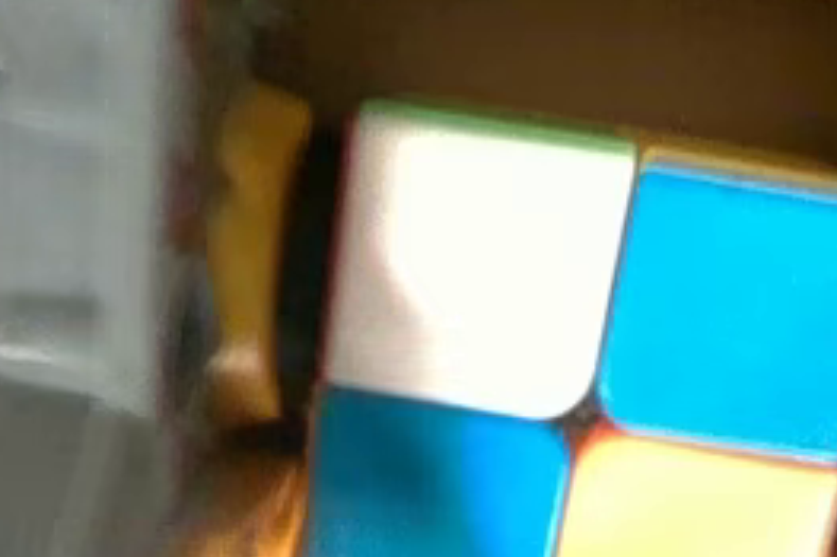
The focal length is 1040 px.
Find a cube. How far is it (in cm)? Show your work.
Location: (485, 202)
Opposite edges: (456, 404), (496, 124)
Span in pixels = √((496 - 456)² + (404 - 124)²) = 283 px
Actual span ≈ 2.6 cm
Distance = focal length · actual span / span in pixels = 1040 · 2.6 / 283 = 9.6 cm
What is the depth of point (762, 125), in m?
0.13
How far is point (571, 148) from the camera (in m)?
0.09
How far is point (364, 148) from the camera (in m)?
0.09
